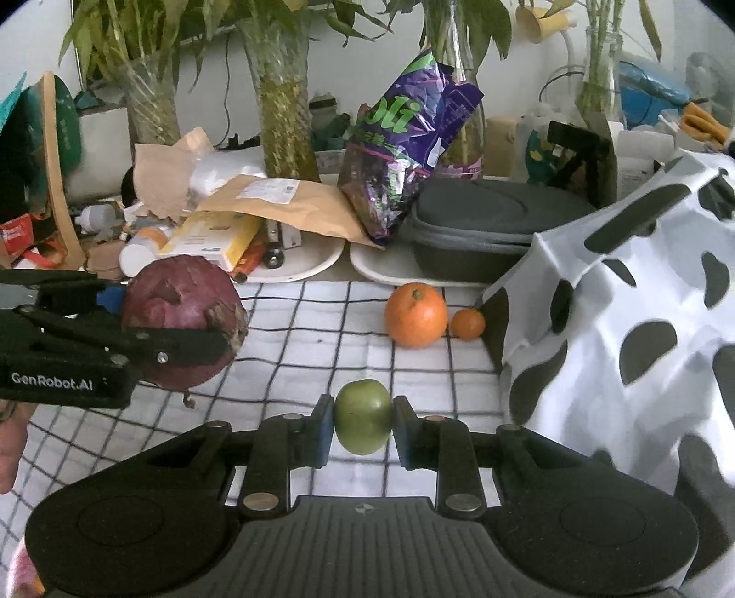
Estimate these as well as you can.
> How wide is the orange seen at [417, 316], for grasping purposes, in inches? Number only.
2.0
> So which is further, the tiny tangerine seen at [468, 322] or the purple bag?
purple bag
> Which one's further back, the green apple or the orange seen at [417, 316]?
orange
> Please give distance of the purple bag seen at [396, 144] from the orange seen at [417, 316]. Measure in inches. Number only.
7.5
